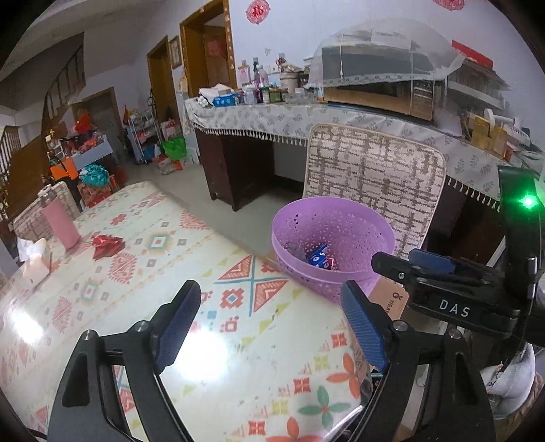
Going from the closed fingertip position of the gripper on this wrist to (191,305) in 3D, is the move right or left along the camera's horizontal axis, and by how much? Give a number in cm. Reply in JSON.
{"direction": "left", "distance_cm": 4.2}

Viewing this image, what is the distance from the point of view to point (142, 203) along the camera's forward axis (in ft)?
1.67

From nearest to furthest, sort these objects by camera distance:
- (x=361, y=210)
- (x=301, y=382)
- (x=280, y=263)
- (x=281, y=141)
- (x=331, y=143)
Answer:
(x=301, y=382) < (x=280, y=263) < (x=361, y=210) < (x=331, y=143) < (x=281, y=141)

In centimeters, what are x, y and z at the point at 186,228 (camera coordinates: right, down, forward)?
(-17.1, 0.5, 39.6)

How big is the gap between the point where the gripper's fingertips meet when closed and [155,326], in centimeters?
7.7

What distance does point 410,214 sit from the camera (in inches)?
18.65

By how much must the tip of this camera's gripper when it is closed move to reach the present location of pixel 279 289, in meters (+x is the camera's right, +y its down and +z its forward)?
(0.011, 0.050, 0.141)

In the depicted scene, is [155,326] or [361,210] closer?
[155,326]

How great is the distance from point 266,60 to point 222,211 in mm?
1380

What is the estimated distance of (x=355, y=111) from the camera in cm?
70.5

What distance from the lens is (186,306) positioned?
0.309 feet

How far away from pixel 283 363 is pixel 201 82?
9.682ft

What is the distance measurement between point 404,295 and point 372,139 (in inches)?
17.11

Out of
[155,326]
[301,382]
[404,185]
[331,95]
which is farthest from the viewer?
[331,95]

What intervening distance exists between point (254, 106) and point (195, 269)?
102.0 cm

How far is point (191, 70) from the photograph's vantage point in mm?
1966

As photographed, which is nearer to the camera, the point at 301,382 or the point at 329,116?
the point at 301,382

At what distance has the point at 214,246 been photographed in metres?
0.35

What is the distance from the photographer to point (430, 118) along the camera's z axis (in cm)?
54.9

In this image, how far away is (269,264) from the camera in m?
0.31

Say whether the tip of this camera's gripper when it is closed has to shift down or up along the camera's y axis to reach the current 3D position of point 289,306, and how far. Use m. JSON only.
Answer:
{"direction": "down", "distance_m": 0.066}

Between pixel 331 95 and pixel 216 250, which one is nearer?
pixel 216 250

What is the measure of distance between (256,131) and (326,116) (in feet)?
1.51

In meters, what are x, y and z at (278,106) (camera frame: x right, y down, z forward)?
(0.034, -0.601, 0.927)

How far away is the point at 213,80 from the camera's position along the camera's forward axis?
219.8 centimetres

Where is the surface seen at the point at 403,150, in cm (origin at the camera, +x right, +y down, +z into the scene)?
(33.7, -19.6, 43.4)

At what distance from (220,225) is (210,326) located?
1.45m
